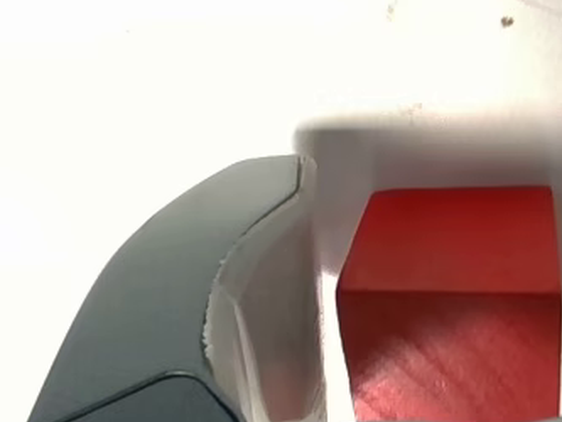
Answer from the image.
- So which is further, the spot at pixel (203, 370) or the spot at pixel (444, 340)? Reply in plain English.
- The spot at pixel (444, 340) is further.
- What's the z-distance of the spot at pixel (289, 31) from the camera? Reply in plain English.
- Roughly 14.0 cm.
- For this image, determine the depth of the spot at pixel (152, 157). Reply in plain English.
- The camera is 16.8 cm from the spot at pixel (152, 157).
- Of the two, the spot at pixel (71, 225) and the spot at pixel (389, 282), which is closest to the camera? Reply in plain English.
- The spot at pixel (389, 282) is in front.
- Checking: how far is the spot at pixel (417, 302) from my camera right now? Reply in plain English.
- It's roughly 11.3 cm from the lens.
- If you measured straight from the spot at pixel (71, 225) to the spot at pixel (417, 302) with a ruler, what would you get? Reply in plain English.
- Around 11.2 cm, point to point.
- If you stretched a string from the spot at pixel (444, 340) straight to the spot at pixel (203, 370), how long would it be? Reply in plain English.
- Estimated: 5.5 cm.
